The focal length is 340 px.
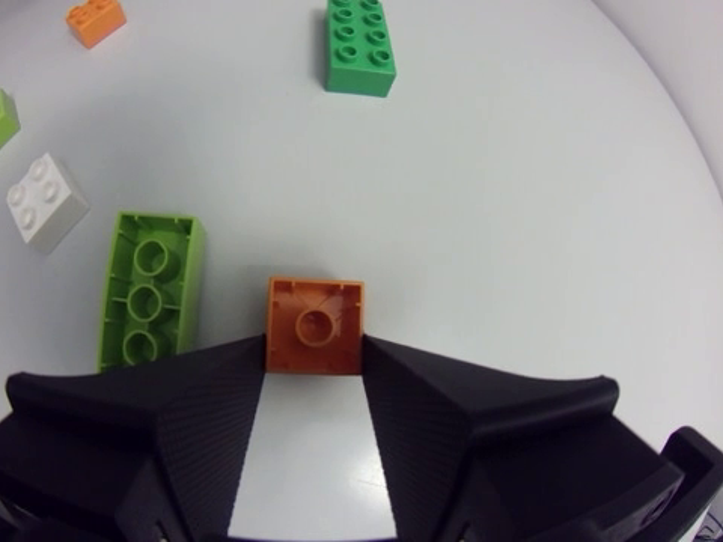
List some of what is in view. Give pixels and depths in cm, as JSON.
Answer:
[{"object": "held orange brick", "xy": [315, 319], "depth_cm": 11.3}, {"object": "long lime brick", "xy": [148, 286], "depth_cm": 9.9}]

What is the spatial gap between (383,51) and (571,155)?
140 millimetres

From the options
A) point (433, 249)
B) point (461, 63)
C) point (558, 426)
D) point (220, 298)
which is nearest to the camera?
point (558, 426)

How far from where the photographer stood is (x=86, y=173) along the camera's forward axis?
117mm

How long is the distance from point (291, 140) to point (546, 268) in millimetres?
142

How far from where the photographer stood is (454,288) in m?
0.15

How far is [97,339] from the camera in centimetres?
10.8

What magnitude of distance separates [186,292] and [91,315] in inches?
2.21

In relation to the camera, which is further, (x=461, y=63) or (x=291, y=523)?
(x=461, y=63)

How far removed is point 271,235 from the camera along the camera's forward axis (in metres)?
0.13

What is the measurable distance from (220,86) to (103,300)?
11.4 centimetres

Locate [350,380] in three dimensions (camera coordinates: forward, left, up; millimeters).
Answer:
(130, 4, -43)

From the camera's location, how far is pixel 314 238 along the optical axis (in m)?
0.14

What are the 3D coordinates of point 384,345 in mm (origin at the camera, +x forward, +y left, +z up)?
(94, -7, -21)

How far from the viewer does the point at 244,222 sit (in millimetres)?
132

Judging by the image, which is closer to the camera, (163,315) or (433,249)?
(163,315)

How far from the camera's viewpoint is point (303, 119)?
0.478 ft

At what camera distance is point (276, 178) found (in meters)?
0.14
